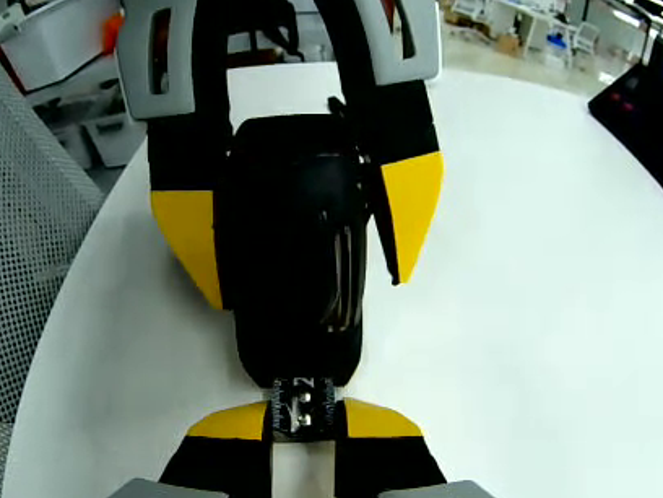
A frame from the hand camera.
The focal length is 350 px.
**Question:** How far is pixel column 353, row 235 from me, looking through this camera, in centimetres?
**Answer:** 9.9 cm

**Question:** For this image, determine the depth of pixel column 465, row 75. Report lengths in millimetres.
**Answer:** 413 mm

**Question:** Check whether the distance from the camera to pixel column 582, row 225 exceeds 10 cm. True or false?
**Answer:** true

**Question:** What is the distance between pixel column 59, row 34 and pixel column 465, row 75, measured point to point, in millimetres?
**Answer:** 1133 mm

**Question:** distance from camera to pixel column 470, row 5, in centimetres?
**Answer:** 277.6 cm

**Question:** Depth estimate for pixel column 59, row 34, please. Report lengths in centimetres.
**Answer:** 65.5 cm

